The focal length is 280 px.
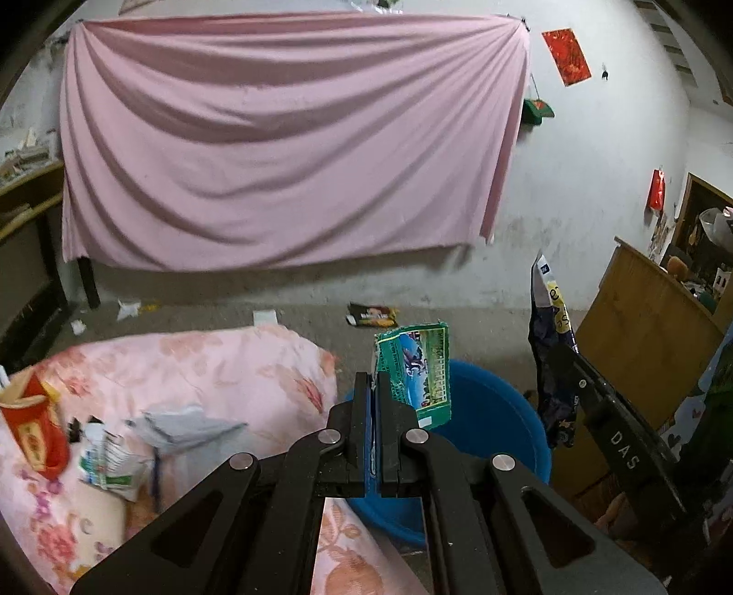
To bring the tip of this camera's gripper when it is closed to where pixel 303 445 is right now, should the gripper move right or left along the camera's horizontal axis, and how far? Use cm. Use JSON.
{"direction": "left", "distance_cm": 1.8}

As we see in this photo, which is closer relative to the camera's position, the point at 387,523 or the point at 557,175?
the point at 387,523

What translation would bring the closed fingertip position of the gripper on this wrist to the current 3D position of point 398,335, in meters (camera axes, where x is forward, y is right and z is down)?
(0.016, 0.016, -0.020)

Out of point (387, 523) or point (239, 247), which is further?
point (239, 247)

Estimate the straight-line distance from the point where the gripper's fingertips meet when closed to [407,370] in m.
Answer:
0.028

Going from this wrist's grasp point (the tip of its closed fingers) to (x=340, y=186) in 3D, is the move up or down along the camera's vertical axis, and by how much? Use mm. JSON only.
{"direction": "up", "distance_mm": 448}

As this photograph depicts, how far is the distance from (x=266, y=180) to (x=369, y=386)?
35.70 inches

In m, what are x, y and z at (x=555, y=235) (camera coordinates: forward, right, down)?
(1.309, 1.069, -0.415)

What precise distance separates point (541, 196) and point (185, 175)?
1553mm

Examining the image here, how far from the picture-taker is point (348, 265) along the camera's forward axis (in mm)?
1152

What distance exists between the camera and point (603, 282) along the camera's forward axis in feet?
1.791

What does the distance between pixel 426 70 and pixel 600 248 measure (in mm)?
1679

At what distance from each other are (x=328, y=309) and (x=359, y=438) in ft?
3.795

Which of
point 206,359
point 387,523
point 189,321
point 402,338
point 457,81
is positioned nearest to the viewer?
point 402,338

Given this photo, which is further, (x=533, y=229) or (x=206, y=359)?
(x=533, y=229)

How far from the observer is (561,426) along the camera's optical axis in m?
0.152

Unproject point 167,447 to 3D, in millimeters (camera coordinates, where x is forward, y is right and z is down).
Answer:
(173, -172, 120)

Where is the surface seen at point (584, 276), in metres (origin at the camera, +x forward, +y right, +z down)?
(1.578, 1.563, -0.228)

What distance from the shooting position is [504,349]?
122.1 centimetres

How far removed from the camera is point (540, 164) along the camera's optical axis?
103.9 centimetres

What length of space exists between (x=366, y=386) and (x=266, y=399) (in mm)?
164

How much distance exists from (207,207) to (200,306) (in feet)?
1.504

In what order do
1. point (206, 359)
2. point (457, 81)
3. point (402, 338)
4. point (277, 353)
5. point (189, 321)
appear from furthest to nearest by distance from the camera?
point (189, 321) > point (457, 81) > point (277, 353) > point (206, 359) > point (402, 338)

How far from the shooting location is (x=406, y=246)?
1069 mm

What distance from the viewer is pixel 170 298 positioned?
1003 millimetres

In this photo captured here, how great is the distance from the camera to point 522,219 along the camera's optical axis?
3.954ft

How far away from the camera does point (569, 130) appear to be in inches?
36.99
